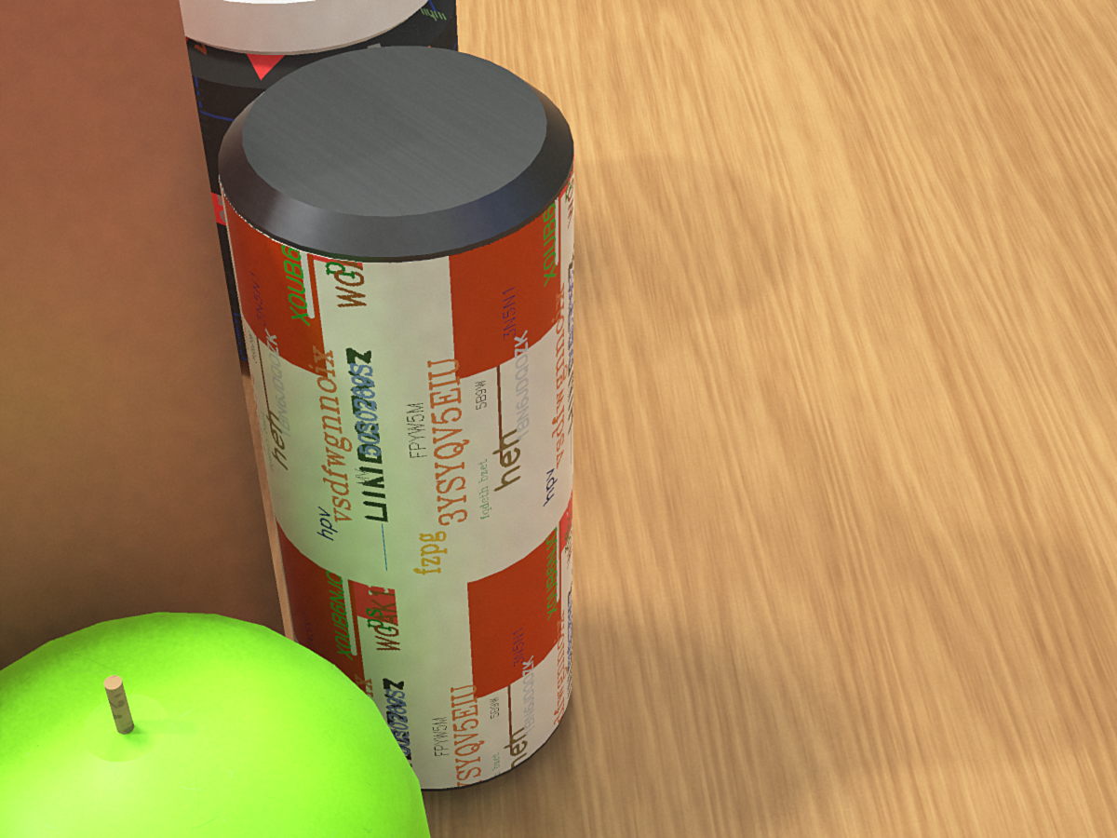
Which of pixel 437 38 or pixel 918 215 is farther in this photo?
pixel 918 215

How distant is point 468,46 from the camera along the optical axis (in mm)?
530

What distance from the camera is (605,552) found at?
378 millimetres

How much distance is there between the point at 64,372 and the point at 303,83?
0.057m

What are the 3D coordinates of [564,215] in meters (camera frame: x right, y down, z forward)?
(0.001, -0.030, 0.260)

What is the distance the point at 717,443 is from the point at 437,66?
155 mm

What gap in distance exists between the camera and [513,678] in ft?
1.030

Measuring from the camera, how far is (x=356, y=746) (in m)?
0.263

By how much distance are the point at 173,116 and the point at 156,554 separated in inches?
3.27

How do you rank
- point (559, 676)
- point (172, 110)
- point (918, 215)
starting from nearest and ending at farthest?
point (172, 110) → point (559, 676) → point (918, 215)

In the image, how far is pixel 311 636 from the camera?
312 millimetres

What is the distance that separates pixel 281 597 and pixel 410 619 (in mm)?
82

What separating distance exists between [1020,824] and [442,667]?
4.49 inches

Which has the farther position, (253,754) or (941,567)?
(941,567)

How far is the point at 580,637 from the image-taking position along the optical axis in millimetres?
361

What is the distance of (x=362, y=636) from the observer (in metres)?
0.301

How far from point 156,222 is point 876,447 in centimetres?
19.9

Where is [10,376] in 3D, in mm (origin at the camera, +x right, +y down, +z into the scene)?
(-81, -6, 258)

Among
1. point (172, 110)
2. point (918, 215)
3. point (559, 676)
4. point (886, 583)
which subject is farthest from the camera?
point (918, 215)

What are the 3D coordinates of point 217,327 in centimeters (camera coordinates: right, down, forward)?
(-5.4, -1.4, 27.6)

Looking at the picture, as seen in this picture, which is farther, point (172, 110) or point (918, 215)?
point (918, 215)

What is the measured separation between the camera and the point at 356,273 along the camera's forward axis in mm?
245

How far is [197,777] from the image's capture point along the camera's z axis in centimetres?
24.5
